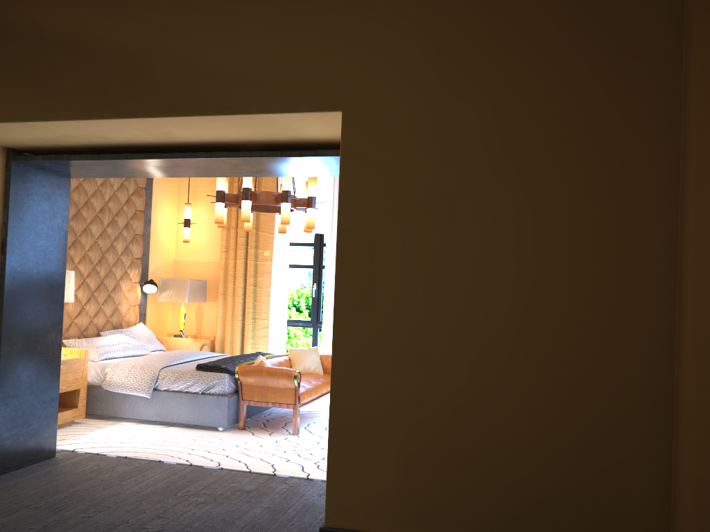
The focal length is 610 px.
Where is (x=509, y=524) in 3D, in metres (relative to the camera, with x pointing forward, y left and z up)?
(2.74, -0.69, -1.09)

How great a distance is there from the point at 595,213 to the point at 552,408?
2.89 feet

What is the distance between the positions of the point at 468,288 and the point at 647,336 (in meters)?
0.78

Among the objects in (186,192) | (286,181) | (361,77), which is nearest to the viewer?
(361,77)

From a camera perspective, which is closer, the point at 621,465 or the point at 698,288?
the point at 698,288

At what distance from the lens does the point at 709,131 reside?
89.3 inches

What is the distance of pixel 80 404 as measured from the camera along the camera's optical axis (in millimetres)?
5692

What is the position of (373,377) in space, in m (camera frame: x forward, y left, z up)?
(2.91, -0.09, -0.47)

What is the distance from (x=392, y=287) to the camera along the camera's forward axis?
114 inches

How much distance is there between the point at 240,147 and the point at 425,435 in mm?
2112

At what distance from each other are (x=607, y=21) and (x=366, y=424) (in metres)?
2.12

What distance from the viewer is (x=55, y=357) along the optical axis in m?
4.59

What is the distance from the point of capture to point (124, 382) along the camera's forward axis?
5.78 m

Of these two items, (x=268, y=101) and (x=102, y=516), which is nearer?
(x=268, y=101)

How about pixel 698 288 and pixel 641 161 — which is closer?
pixel 698 288

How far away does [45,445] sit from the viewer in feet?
14.8

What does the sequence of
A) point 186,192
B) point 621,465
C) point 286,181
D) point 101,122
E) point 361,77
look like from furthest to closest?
point 186,192 > point 286,181 > point 101,122 > point 361,77 > point 621,465

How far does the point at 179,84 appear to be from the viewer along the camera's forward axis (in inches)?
127

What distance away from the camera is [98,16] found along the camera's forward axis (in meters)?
3.35

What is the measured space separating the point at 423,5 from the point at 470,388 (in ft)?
5.94

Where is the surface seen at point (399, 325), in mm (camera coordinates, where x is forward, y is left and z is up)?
(2888, -210, -221)

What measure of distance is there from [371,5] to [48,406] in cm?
361

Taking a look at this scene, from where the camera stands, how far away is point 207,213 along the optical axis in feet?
27.7
